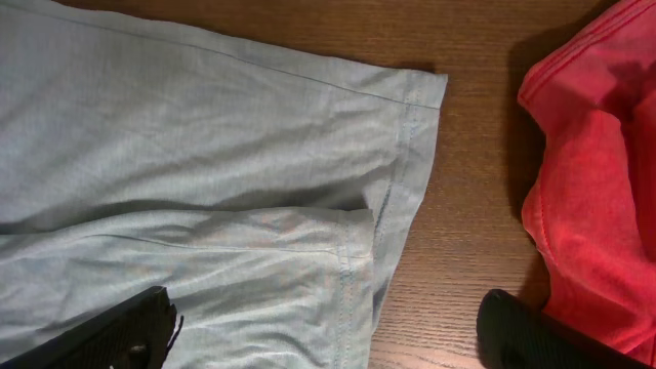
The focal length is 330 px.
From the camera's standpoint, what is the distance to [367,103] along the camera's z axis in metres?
0.20

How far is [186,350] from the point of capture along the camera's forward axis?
8.29 inches

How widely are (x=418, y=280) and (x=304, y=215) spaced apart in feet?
0.27

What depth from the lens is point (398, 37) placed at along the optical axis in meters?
0.20

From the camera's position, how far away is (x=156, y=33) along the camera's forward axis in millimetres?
201

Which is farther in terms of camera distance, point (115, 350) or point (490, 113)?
point (490, 113)

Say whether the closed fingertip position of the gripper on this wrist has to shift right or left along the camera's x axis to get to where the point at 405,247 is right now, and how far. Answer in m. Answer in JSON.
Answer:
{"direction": "right", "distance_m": 0.051}

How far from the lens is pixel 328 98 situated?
0.665 feet

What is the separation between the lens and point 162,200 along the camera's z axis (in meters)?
0.21

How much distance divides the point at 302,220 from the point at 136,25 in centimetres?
15.6

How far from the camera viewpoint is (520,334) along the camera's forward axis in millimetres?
76

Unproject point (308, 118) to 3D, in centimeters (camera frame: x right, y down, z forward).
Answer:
(-1.0, -4.0, 20.4)

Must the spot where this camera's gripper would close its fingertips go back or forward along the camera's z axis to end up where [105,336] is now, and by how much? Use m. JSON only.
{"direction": "back", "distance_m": 0.027}

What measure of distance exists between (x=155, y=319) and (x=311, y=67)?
0.528 ft

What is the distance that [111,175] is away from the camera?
0.21 meters

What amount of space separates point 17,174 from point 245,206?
145 mm

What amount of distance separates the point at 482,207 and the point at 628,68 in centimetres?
11.2

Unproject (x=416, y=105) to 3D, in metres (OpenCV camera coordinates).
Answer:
(0.056, -0.048, 0.202)

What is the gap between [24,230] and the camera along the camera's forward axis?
209 mm

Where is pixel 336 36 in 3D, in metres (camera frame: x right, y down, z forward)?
(0.007, -0.089, 0.201)

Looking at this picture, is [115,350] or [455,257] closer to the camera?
[115,350]

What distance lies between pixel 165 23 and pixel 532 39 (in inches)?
8.78

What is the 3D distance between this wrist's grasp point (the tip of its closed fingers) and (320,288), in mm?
117

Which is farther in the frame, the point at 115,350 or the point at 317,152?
the point at 317,152

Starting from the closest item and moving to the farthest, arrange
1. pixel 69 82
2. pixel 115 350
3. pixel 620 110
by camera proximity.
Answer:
pixel 115 350
pixel 620 110
pixel 69 82

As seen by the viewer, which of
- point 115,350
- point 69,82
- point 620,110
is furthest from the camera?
point 69,82

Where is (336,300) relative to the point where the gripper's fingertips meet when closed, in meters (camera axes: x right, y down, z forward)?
(0.008, 0.039, 0.113)
